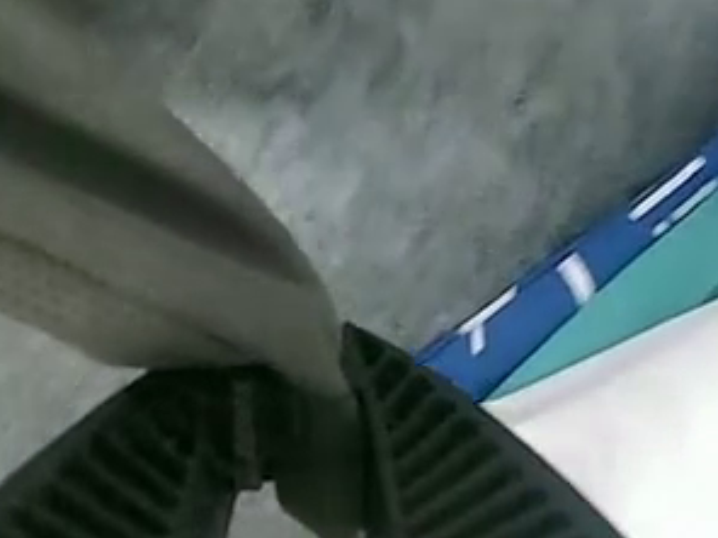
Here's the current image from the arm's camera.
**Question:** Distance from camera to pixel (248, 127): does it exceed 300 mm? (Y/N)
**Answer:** N

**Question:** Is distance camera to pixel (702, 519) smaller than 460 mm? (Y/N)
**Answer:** Y

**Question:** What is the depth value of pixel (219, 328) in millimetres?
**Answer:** Roughly 123 mm

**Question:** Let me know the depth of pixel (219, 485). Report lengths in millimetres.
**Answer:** Roughly 115 mm

